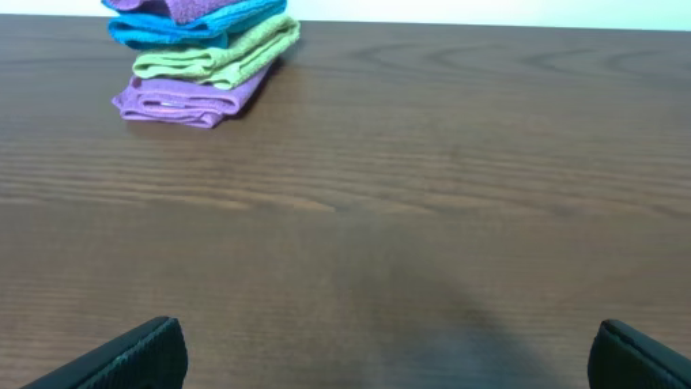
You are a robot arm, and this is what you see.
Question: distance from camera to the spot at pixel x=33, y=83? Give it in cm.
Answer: around 48.7 centimeters

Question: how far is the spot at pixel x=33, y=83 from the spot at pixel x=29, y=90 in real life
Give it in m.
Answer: around 0.013 meters

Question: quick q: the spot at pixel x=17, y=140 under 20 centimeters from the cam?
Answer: no

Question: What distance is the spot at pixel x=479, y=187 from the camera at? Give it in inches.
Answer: around 13.5 inches

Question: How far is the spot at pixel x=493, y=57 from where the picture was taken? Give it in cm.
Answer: around 50.1 centimeters

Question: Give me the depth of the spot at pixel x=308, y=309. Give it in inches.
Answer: around 10.7 inches

